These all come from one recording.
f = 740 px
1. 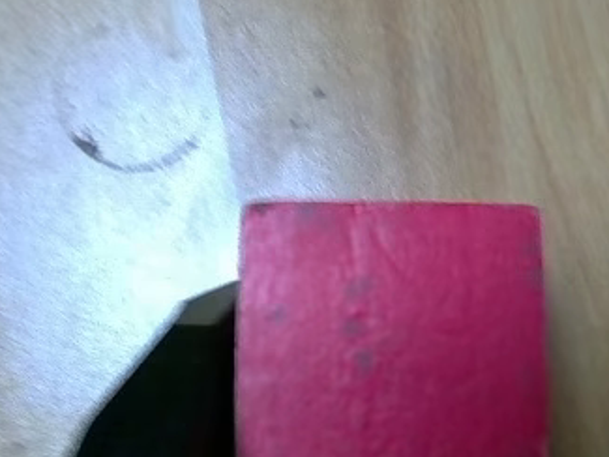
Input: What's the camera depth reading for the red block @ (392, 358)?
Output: 94 millimeters
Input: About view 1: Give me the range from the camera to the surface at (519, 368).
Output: 93 millimeters
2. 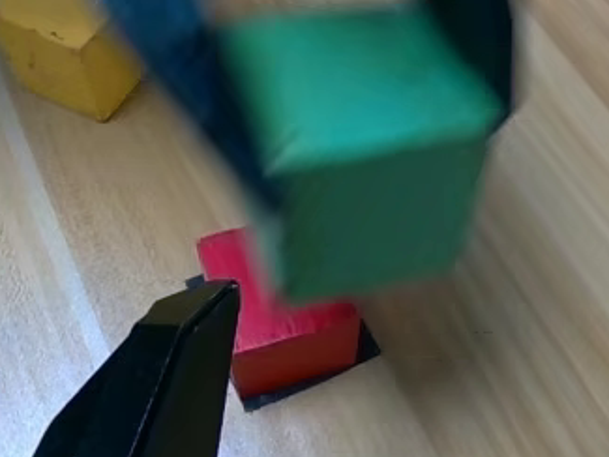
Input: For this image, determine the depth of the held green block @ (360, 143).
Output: 136 millimeters
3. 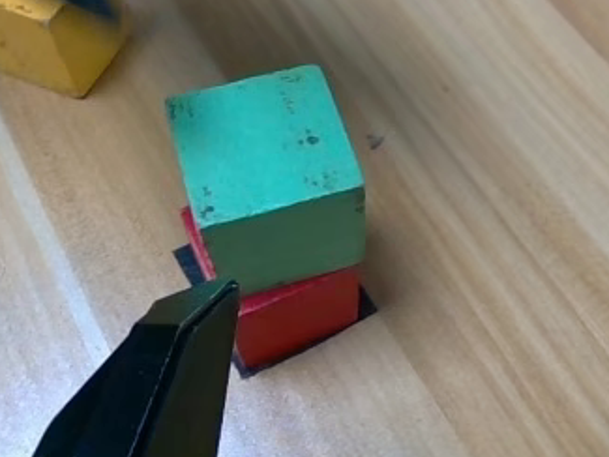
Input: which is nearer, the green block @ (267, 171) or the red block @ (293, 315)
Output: the green block
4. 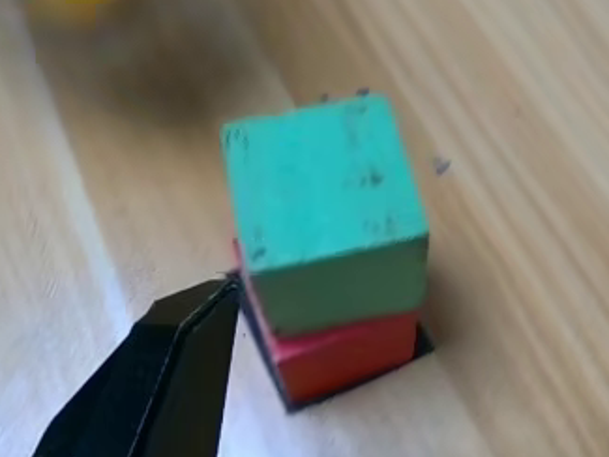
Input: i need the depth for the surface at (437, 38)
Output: 298 millimeters
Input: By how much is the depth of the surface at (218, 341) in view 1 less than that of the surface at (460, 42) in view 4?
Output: 197 millimeters
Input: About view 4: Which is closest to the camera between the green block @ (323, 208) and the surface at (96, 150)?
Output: the green block @ (323, 208)
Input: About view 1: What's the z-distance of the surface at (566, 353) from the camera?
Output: 127 millimeters
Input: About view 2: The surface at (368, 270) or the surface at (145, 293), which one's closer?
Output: the surface at (368, 270)
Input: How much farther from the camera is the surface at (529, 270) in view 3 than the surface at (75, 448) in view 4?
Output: 167 millimeters
